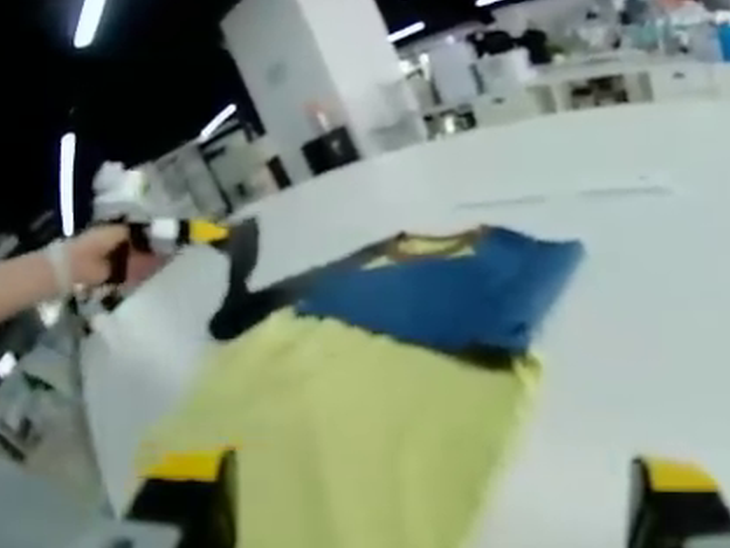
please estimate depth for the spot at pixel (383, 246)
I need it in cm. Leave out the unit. 48.9
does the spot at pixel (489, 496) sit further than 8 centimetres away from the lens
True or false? true
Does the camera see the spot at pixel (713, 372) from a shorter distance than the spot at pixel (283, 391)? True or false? true
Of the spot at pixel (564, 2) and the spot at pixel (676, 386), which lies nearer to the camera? spot at pixel (676, 386)
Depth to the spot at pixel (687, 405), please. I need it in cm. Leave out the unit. 13.1
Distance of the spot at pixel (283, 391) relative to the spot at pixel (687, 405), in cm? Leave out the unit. 30.1
